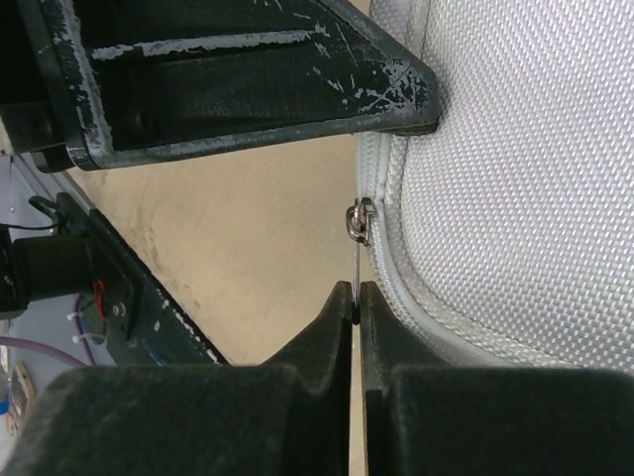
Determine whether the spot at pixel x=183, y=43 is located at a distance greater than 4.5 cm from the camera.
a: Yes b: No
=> a
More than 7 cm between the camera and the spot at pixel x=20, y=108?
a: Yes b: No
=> a
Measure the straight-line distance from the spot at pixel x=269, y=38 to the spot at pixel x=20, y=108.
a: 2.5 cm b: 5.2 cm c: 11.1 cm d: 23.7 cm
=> b
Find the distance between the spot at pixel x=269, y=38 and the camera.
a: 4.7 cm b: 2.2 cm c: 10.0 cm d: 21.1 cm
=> c
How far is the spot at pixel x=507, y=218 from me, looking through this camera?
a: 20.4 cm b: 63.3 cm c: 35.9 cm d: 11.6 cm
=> d
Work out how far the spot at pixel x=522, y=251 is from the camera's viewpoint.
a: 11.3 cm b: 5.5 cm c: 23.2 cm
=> a
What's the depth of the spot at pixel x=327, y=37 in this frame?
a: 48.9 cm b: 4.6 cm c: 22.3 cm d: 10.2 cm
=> d
